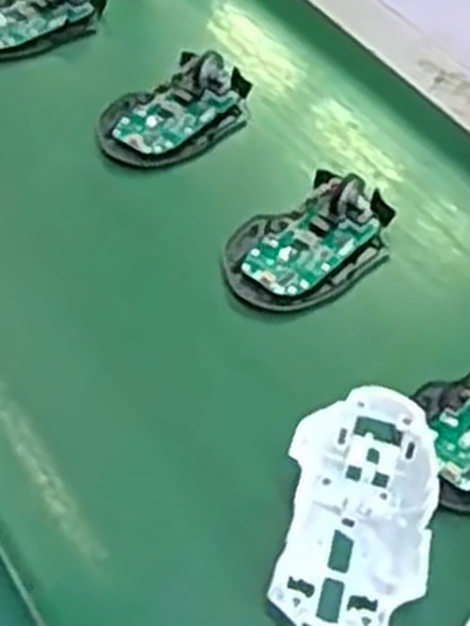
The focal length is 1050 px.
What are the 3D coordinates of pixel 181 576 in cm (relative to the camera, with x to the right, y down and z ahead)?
(-2.4, 11.9, 48.7)

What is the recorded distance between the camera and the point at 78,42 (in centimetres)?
75.7

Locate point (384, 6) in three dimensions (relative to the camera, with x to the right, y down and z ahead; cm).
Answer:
(11.9, -24.5, 81.6)

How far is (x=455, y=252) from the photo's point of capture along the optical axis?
630 mm

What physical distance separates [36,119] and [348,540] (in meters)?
0.366

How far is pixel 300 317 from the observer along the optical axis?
58.5cm

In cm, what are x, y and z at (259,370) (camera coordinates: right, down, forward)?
(1.3, 3.0, 55.7)

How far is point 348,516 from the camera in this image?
0.502m

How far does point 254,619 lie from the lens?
468 mm

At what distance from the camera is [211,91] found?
70.7 cm

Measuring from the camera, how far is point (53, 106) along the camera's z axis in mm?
711

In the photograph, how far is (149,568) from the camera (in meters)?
0.493

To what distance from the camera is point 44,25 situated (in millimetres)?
758

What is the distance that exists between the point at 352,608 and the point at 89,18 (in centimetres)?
48.8

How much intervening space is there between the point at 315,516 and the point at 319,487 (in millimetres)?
13

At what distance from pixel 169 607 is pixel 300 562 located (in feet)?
0.201
